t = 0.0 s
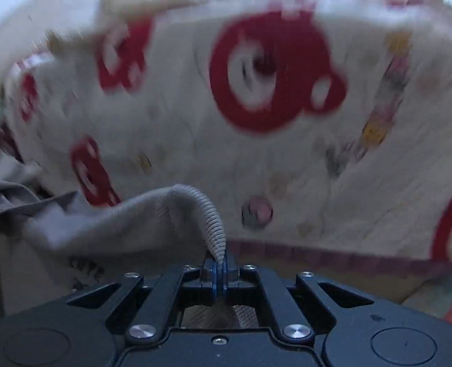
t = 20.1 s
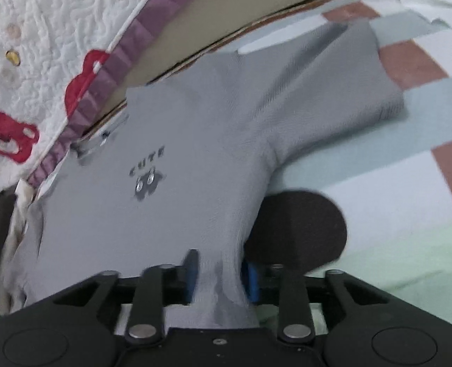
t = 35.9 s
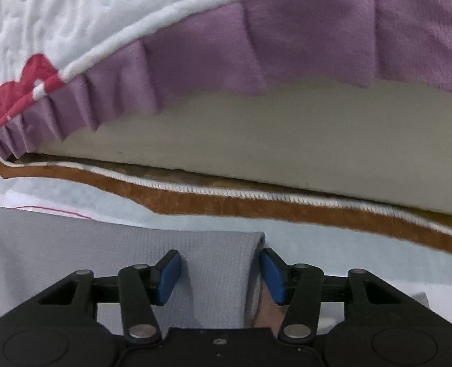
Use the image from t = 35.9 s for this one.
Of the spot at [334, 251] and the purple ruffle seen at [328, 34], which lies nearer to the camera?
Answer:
purple ruffle seen at [328, 34]
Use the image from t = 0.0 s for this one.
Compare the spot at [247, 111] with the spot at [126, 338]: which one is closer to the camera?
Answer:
spot at [126, 338]
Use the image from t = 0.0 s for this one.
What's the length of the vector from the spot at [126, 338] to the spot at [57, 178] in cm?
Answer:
100.1
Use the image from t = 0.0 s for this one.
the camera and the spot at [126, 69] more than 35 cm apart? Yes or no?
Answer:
yes
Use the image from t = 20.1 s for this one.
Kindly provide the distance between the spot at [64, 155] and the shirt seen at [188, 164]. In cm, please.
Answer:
46.1
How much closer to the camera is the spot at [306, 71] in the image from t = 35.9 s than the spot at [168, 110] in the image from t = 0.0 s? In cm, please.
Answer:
39.8
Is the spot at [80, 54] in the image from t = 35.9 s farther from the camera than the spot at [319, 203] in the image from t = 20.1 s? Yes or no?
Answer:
no
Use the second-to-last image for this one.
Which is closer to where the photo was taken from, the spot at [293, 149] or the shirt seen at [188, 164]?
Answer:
spot at [293, 149]
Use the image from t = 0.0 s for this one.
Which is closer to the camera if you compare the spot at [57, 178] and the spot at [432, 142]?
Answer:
spot at [432, 142]
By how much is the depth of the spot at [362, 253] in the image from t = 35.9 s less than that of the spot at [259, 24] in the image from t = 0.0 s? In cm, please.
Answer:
21.8
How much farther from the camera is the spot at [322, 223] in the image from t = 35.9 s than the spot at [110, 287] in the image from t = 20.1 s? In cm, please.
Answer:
10.2
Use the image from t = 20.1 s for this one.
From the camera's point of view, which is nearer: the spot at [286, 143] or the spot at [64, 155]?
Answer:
spot at [286, 143]
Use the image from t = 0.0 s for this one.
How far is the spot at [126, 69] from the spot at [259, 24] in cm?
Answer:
32.1
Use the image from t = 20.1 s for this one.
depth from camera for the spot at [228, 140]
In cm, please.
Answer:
25.2
